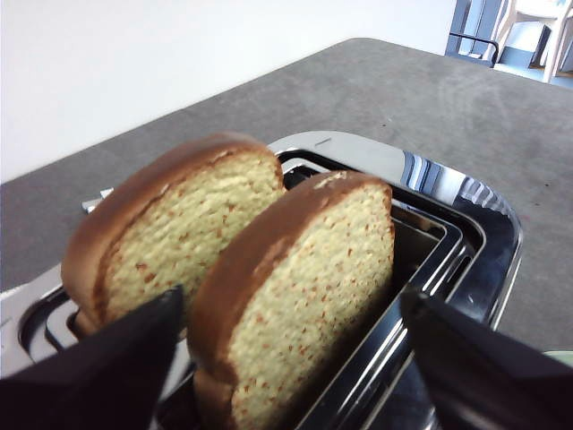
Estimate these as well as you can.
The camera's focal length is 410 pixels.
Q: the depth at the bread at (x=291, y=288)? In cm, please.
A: ~13.5 centimetres
